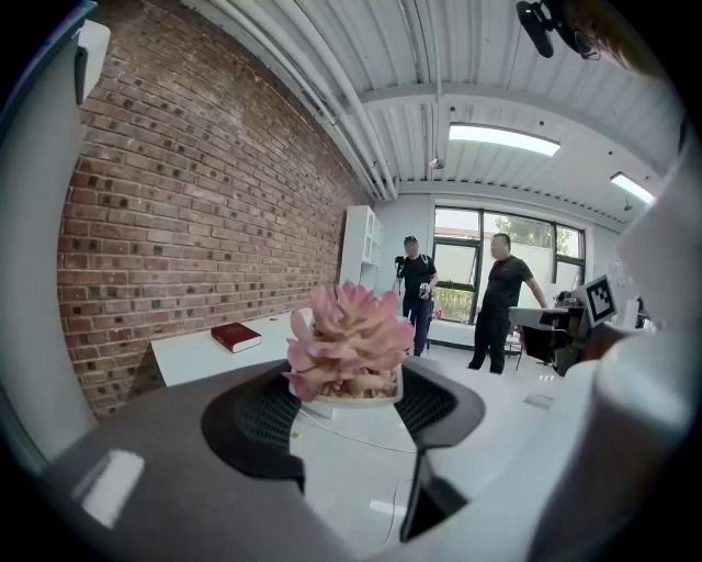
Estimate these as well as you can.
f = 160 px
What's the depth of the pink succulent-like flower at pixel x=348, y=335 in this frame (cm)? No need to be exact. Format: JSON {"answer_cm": 9}
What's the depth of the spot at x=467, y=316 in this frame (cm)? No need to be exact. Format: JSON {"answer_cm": 273}
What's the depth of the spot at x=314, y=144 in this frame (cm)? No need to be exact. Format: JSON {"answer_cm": 126}
